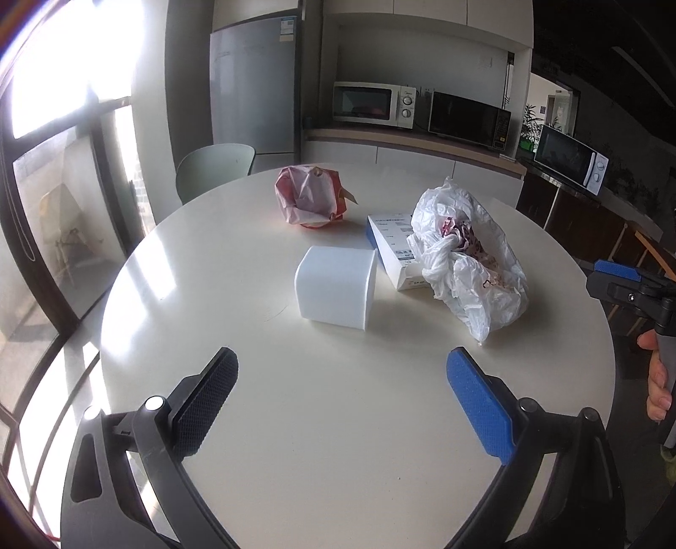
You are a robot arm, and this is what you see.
Input: What distance separates the spot at pixel column 320, row 419 from the spot at pixel column 235, row 120 (m)? Roughly is fine.
Output: 1.42
Input: Point to a crumpled red paper bag.
Output: column 310, row 198
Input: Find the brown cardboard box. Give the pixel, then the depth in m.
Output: brown cardboard box not found
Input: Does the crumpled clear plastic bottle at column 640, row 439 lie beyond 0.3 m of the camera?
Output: not in frame
Input: Point to a flat white-and-blue box, then give the depth in m.
Output: column 395, row 249, 0.27 m
